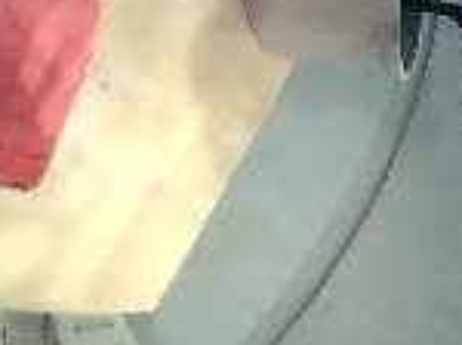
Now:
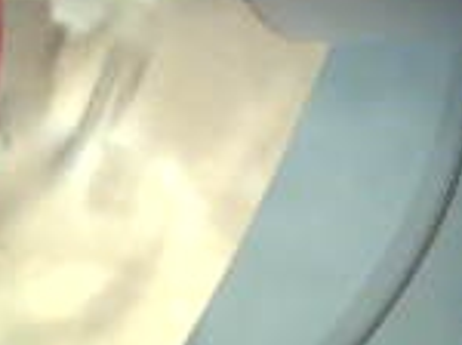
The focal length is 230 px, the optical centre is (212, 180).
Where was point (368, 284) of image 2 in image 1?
[315, 249]
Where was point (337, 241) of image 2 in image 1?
[290, 214]
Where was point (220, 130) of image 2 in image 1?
[225, 106]
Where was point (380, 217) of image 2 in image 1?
[325, 195]
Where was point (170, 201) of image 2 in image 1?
[191, 146]
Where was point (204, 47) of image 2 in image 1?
[225, 54]
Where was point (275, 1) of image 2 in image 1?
[270, 34]
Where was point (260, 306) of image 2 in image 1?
[223, 272]
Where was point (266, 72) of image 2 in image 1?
[255, 74]
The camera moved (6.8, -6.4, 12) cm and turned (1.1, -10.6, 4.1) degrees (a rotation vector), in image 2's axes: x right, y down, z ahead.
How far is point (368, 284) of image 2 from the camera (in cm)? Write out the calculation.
In image 1: (315, 249)
Lens distortion: too large to triangulate
Estimated depth ≈ 49.7 cm
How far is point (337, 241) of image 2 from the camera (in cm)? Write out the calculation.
In image 1: (290, 214)
Lens distortion: too large to triangulate
Estimated depth ≈ 58.7 cm
